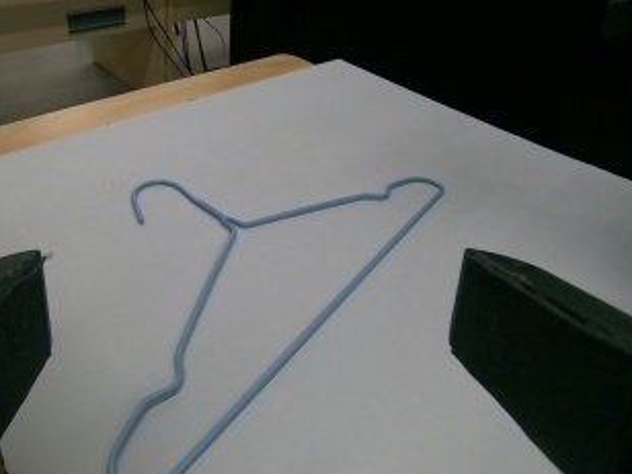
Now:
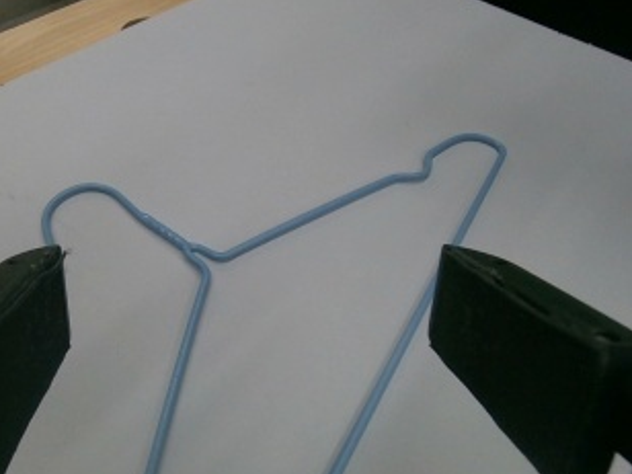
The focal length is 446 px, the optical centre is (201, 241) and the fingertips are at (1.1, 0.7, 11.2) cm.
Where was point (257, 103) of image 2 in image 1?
[275, 147]
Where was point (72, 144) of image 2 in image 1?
[151, 159]
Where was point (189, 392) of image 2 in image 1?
[214, 298]
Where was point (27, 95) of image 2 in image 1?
[123, 131]
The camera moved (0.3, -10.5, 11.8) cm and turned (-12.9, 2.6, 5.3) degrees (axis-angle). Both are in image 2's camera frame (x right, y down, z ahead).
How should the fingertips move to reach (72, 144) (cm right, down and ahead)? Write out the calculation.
In image 1: (151, 159)
Lens distortion: small
Corrected for the turn = (151, 159) rotated by (12.9, -2.6, -5.3) degrees = (113, 54)
Shift in y = 54 - 144 = -90 px
Pixels from centre = 54 - 241 = -187 px
Depth = (focal length * move down - pixels from centre * move ahead) / shift = (446 * (-10.5) - (-187) * 11.8) / (-90) = (-4683 - (-2206.6)) / (-90) = -2476.4 / (-90) = 27.5 cm
Right of the camera = (x - centre x) * depth / focal length = (72 - 201) * 27.5 / 446 = -8.0 cm
Down from the camera = (y - centre y) * depth / focal length = (144 - 241) * 27.5 / 446 = -6.0 cm
Offset = (right, down, depth) - fingertips = (-8.0, -6.0, 27.5) - (1.1, 0.7, 11.2) = (-9.1, -6.7, 16.3) cm
Would the fingertips close on that exact spot? no
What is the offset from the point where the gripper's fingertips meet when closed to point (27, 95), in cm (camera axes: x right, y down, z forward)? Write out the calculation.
In image 1: (123, 131)
Lens distortion: small
Corrected for the turn = (123, 131) rotated by (12.9, -2.6, -5.3) degrees = (78, 24)
Shift in y = 24 - 95 = -71 px
Pixels from centre = 24 - 241 = -217 px
Depth = (focal length * move down - pixels from centre * move ahead) / shift = (446 * (-10.5) - (-217) * 11.8) / (-71) = (-4683 - (-2560.6)) / (-71) = -2122.4 / (-71) = 29.9 cm
Right of the camera = (x - centre x) * depth / focal length = (27 - 201) * 29.9 / 446 = -11.7 cm
Down from the camera = (y - centre y) * depth / focal length = (95 - 241) * 29.9 / 446 = -9.8 cm
Offset = (right, down, depth) - fingertips = (-11.7, -9.8, 29.9) - (1.1, 0.7, 11.2) = (-12.8, -10.5, 18.7) cm
Would the fingertips close on that exact spot? no
